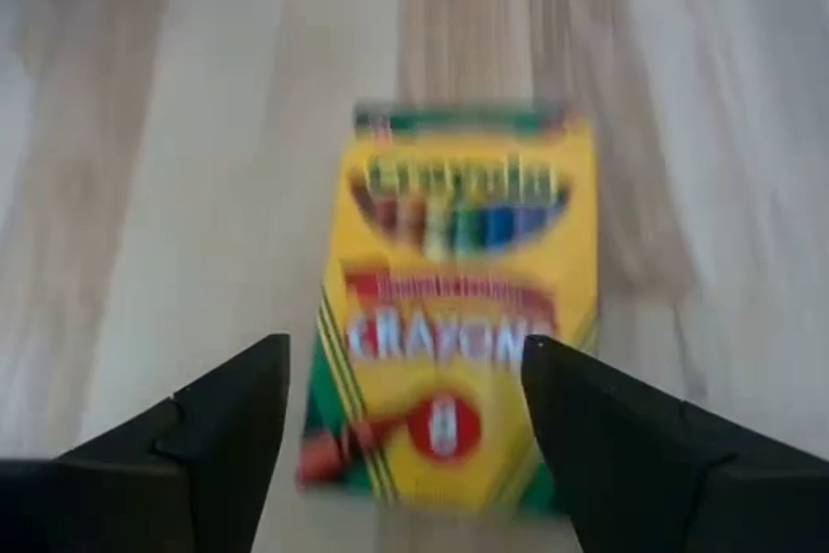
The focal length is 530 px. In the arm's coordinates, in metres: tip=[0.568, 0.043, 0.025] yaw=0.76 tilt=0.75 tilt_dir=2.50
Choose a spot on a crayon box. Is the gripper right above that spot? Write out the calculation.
Crayon box: pixel (455, 304)
Spot straight below the gripper: (409, 359)
Error right in the image ≈ 0.010 m
Error up in the image ≈ 0.012 m
Image right, in the arm's axes = (cos(yaw), sin(yaw)) = (cos(0.76), sin(0.76)) = (0.725, 0.689)
Image up, in the arm's axes = (-sin(yaw), cos(yaw)) = (-0.689, 0.725)
Move = error right × image right + error up × image up = 0.010 × (0.725, 0.689) + 0.012 × (-0.689, 0.725) = (-0.001, 0.016) m
New position = tip + move = (0.568, 0.043) + (-0.001, 0.016) = (0.567, 0.059) m
Length of the move = √((-0.001)² + 0.016²) = 0.016 m
Lined up (within 0.02 m)? 0.016 < 0.02, so yes
